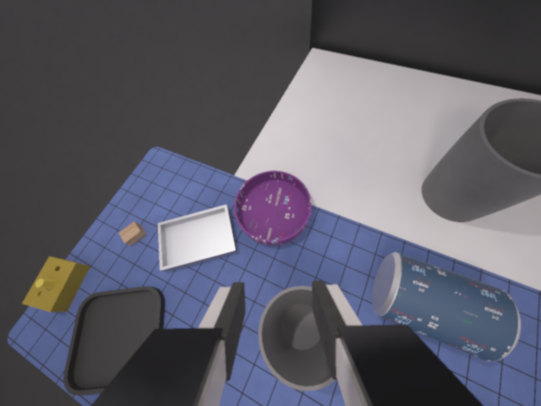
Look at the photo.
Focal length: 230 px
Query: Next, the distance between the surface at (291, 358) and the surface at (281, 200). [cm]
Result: 20
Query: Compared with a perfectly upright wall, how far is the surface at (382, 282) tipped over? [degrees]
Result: 0
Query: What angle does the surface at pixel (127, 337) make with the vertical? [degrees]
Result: 90
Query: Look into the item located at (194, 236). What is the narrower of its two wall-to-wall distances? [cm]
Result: 6
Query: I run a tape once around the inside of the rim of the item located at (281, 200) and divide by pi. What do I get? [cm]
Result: 11
